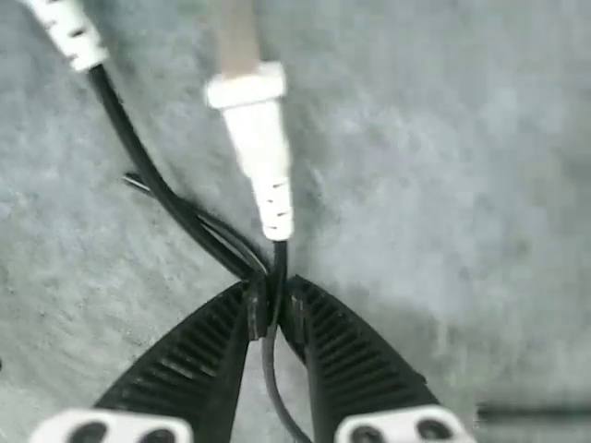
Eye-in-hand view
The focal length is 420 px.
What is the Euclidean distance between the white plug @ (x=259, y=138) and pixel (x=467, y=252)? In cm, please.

6.8cm.

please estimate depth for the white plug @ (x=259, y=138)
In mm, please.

110mm.

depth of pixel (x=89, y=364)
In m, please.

0.182m.

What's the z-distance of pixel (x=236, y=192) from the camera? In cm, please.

12.8cm.

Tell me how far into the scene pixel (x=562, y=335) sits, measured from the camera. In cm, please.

12.9cm.

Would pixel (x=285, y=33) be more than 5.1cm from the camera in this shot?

Yes.

